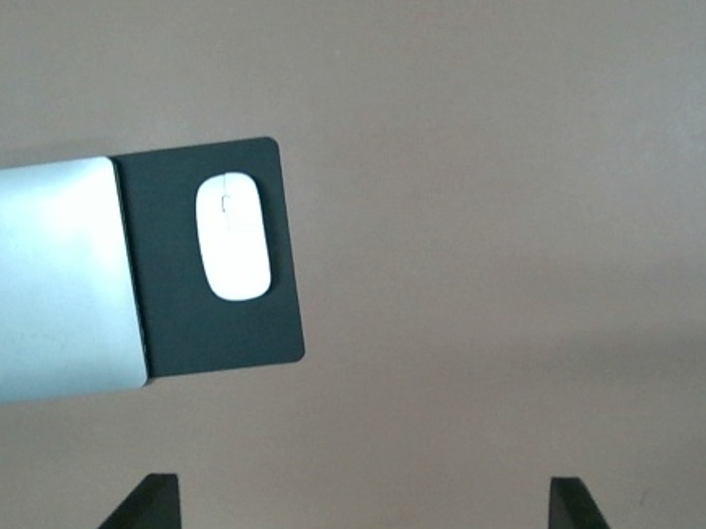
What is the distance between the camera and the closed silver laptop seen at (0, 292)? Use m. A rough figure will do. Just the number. 0.59
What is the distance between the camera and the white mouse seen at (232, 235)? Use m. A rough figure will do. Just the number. 0.57
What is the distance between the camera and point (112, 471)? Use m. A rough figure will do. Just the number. 0.61
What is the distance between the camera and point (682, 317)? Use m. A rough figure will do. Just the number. 0.56
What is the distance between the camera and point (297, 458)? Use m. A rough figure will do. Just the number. 0.60
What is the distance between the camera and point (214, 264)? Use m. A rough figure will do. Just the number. 0.58
